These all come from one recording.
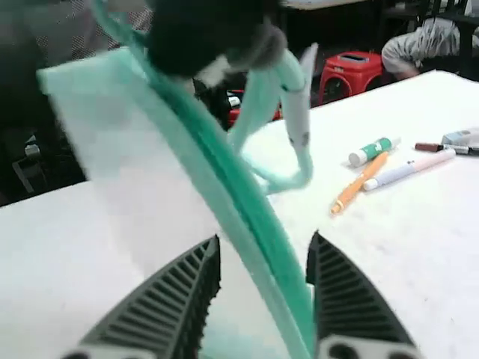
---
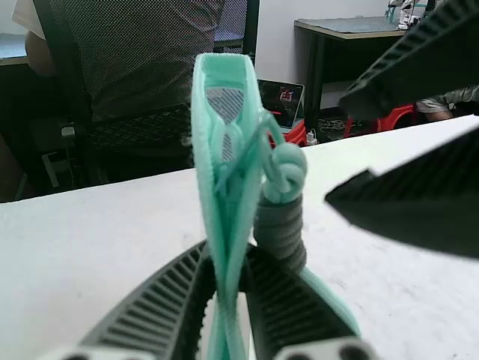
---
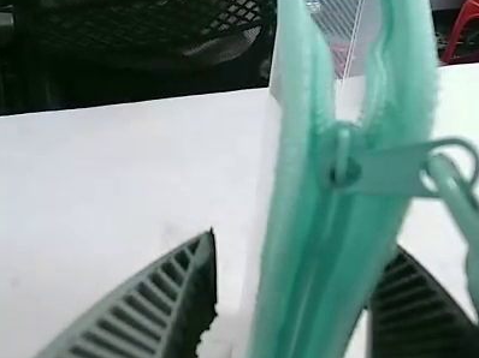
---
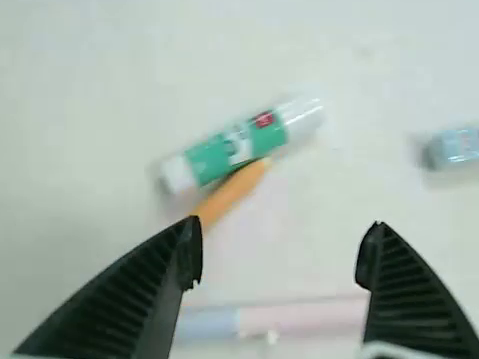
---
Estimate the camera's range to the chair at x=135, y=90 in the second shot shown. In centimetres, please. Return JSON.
{"estimate_cm": 87.8}
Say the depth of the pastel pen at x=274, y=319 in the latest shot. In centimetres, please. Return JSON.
{"estimate_cm": 21.7}
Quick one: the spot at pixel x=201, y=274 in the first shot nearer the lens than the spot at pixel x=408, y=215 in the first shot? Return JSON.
{"estimate": true}
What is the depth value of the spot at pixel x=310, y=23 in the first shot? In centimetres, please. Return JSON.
{"estimate_cm": 258.6}
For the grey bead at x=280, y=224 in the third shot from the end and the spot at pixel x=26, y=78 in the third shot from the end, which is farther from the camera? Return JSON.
{"estimate": "spot at pixel x=26, y=78 in the third shot from the end"}
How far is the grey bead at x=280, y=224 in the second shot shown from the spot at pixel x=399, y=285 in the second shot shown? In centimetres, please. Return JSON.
{"estimate_cm": 26.0}
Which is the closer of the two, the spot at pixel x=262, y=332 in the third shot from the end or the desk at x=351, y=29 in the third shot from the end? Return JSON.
{"estimate": "spot at pixel x=262, y=332 in the third shot from the end"}
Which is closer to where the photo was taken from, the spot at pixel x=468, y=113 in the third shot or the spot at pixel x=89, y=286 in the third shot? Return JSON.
{"estimate": "spot at pixel x=89, y=286 in the third shot"}
